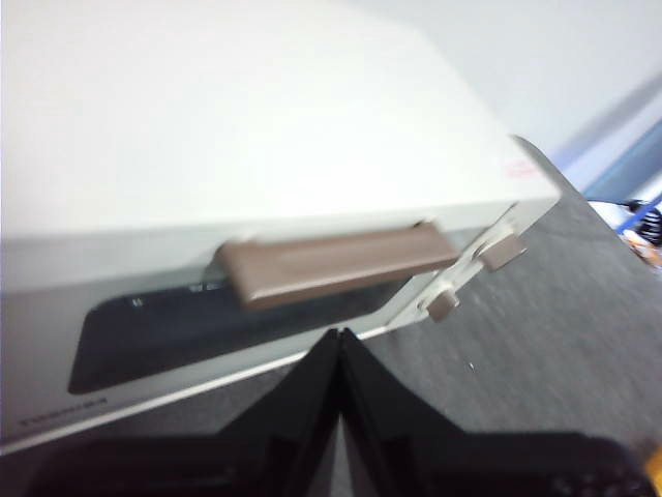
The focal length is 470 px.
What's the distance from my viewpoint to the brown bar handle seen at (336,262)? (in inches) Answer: 8.1 in
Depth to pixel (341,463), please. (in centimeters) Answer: 36.2 cm
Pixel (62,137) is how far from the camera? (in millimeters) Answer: 162 mm
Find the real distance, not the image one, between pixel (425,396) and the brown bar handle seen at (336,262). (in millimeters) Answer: 285 mm
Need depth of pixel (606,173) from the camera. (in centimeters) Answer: 163.8 cm
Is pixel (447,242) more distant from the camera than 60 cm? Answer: no
